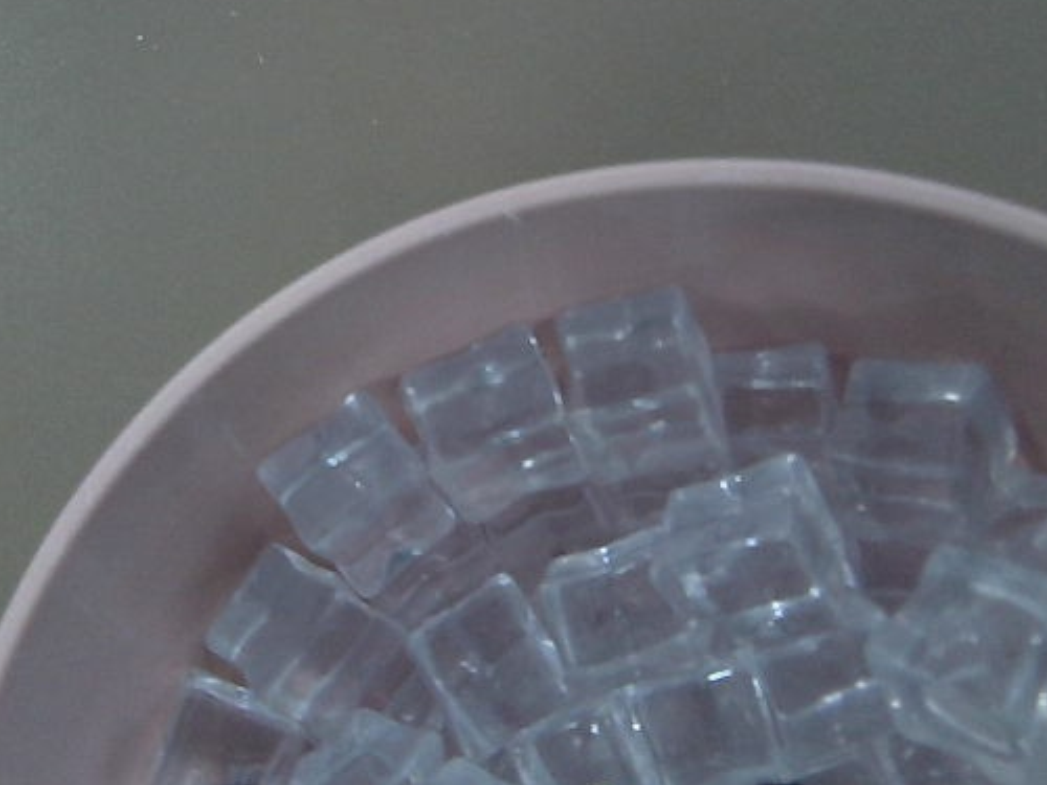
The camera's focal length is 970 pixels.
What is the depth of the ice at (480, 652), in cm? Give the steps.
True size ≈ 2.2 cm
Edge pixels: (453, 607), (525, 725)
Size in the image = √((525 - 453)² + (725 - 607)²) = 138 px
Distance from the camera = focal length × true size / size in the image = 970 × 2.2 / 138 = 15.5 cm
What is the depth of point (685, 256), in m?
0.14
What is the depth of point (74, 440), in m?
0.23
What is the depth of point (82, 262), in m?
0.24
